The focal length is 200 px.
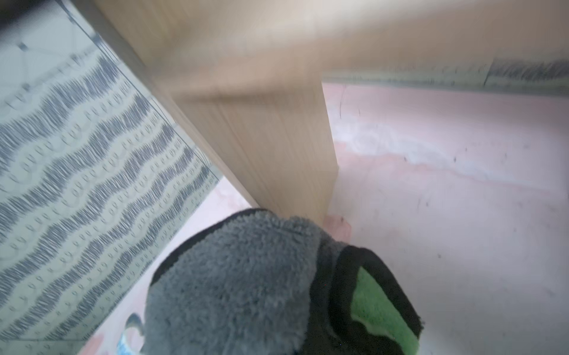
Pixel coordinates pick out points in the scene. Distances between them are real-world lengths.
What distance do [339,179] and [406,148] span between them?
0.363 feet

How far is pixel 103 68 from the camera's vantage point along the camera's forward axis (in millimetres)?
301

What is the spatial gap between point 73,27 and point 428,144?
0.527 m

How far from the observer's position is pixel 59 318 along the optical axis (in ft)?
1.100

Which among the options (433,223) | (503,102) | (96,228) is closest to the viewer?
(433,223)

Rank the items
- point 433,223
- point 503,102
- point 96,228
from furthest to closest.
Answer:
point 96,228
point 503,102
point 433,223

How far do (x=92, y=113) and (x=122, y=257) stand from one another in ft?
0.822

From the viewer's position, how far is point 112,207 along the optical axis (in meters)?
0.354

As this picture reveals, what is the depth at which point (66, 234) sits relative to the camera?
31.8 centimetres

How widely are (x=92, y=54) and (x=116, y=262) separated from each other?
33.5cm

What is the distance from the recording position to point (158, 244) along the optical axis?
43.4cm

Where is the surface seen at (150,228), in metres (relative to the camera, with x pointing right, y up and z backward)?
(-0.272, -0.102, -0.410)

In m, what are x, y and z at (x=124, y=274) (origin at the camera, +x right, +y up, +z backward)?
(-0.314, -0.185, -0.395)

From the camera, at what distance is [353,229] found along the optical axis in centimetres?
26.5

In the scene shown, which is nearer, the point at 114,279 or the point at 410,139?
the point at 410,139

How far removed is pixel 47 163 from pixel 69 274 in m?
0.179

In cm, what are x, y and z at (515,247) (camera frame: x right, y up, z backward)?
(23.6, -6.8, -20.1)

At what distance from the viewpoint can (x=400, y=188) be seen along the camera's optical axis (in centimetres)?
27.5

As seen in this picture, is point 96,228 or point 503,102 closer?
point 503,102

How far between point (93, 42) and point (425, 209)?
0.506m

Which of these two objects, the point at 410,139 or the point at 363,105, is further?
the point at 363,105

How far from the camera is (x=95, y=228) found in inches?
13.56

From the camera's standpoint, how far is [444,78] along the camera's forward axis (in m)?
0.363
